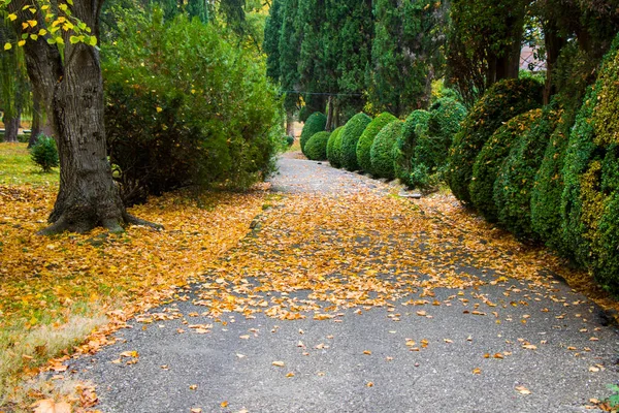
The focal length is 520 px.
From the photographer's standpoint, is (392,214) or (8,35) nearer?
(392,214)

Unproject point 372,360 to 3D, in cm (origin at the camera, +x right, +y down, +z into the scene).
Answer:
(44, 108, 365)

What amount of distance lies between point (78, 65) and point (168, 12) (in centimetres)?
1750

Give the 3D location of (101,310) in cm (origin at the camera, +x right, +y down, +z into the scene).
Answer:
(-175, 87, 439)

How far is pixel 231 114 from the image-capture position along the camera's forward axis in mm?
12008

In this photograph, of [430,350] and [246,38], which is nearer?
[430,350]

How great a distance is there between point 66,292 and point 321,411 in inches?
121

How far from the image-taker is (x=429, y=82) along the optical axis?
21.4 m

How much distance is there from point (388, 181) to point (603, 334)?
1299 centimetres

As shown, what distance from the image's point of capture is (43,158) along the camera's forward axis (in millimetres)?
14023

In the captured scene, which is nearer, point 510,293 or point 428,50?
point 510,293

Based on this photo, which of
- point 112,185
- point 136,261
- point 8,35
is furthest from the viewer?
point 8,35

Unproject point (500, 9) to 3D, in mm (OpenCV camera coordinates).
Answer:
(2999, -3080, 8164)

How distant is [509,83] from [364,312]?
19.6 ft

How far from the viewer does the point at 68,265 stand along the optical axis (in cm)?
581

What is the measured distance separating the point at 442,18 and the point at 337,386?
19634mm

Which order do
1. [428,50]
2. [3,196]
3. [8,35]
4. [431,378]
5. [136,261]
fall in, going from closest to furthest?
[431,378]
[136,261]
[3,196]
[8,35]
[428,50]

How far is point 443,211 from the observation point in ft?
34.6

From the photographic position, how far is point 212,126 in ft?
34.0

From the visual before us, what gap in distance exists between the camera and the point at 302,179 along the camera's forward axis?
18.1m

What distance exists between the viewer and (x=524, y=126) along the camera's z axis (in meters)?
7.64

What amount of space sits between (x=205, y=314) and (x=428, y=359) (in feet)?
6.52

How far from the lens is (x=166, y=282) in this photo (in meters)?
5.49
